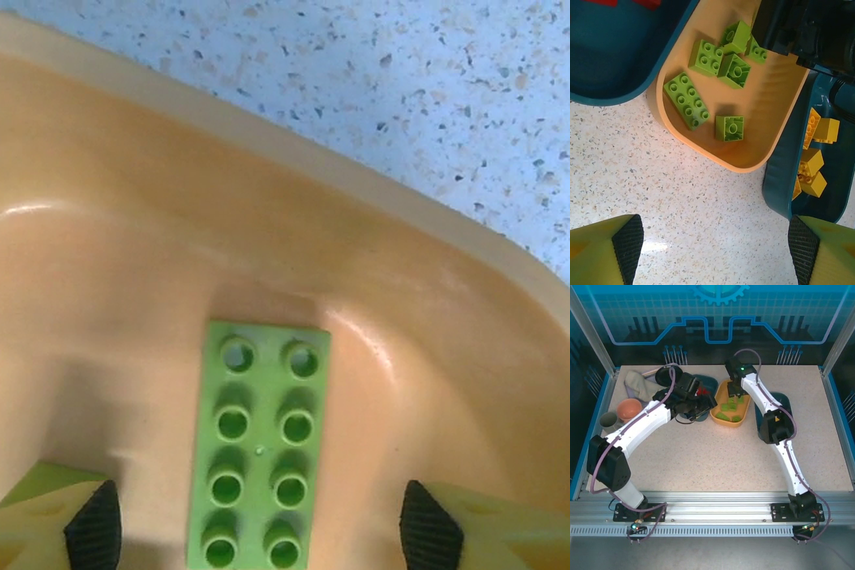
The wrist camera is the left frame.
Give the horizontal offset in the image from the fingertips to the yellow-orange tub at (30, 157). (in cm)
4.9 cm to the left

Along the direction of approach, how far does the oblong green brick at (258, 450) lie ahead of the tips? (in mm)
approx. 37 mm

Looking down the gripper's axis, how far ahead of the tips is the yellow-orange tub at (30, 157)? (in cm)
approx. 4.4 cm

